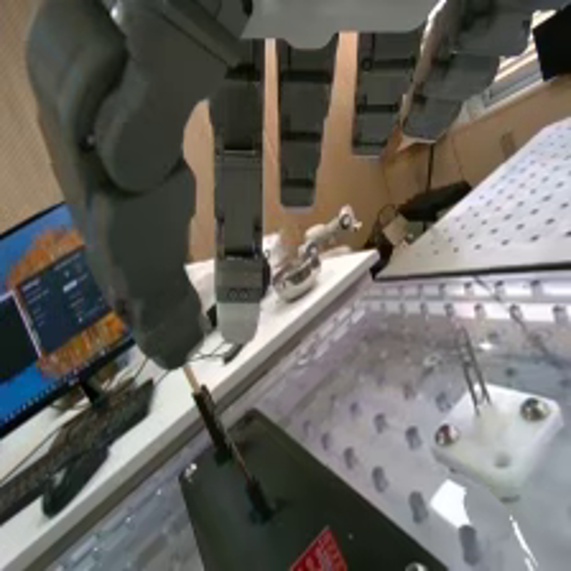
Point (467, 121) — depth, in cm? A rough figure will do.
Answer: 254 centimeters
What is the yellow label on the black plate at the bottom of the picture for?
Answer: The label on the black plate is red, not yellow, and its purpose isn't clear from the photo.
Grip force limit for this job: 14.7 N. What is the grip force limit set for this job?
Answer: 14.7 N
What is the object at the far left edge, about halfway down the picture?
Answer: a computer monitor
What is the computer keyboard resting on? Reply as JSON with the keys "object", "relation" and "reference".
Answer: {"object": "keyboard", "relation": "on", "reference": "white desk"}
